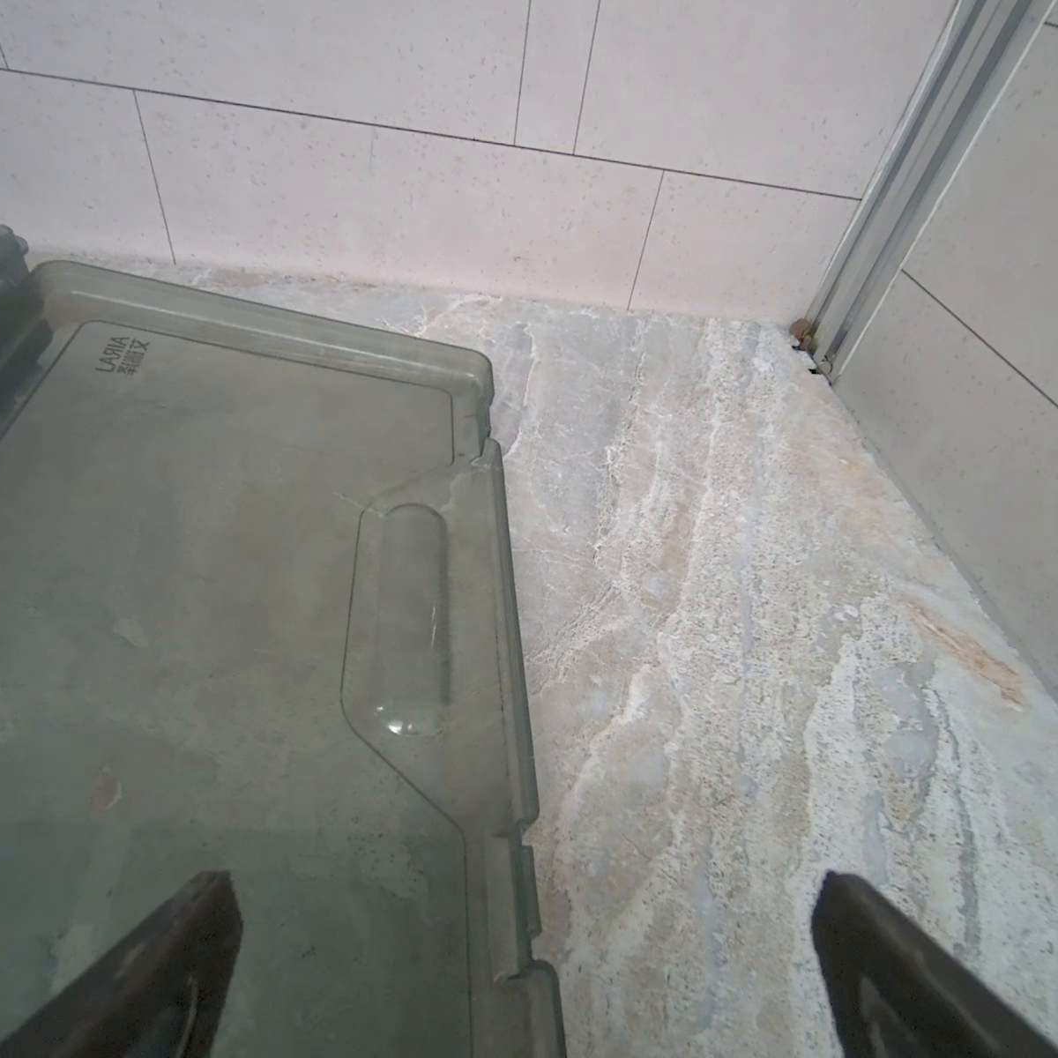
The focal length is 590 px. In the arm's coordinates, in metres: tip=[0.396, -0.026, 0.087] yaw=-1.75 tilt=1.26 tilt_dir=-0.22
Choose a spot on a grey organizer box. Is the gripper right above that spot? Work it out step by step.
Grey organizer box: pixel (165, 648)
Where the gripper would land: (475, 1011)
Error right in the picture ≈ -0.108 m
Error up in the picture ≈ 0.089 m
Picture right, in the arm's axes = (cos(yaw), sin(yaw)) = (cos(-1.75), sin(-1.75)) = (-0.178, -0.984)
Picture up, in the arm's axes = (-sin(yaw), cos(yaw)) = (0.984, -0.178)
Move = error right × picture right + error up × picture up = -0.108 × (-0.178, -0.984) + 0.089 × (0.984, -0.178) = (0.107, 0.090) m
Goal = tip + move = (0.396, -0.026) + (0.107, 0.090) = (0.503, 0.064) m
Distance to move = √(0.107² + 0.090²) = 0.140 m
Lined up (within 0.02 m)? 0.140 ≥ 0.02, so no
